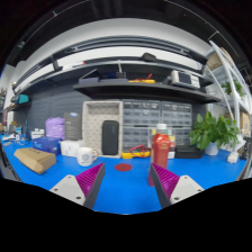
The blue counter at pixel (129, 186) further away than the dark panel at pixel (104, 127)?
1: Yes 2: No
2
What depth would a depth sensor at the camera report for the white cap at pixel (161, 126)?
1: 62.4 centimeters 2: 29.7 centimeters
2
Which one is more in the foreground, the pale purple container at pixel (54, 127) or the surface at (177, 161)?
1: the surface at (177, 161) 2: the pale purple container at pixel (54, 127)
1
What's the range from the camera to the dark shelf at pixel (146, 87)?
1: 33.7 centimeters 2: 93.2 centimeters 3: 155.1 centimeters 4: 56.1 centimeters
4
How distant is the dark panel at pixel (104, 127) from the blue counter at pixel (129, 186)?
1: 38.9 centimeters 2: 18.2 centimeters 3: 83.1 centimeters 4: 177.4 centimeters
1
does the small red disc at pixel (123, 167) exceed 90 centimeters in distance from the camera
1: No 2: Yes
1
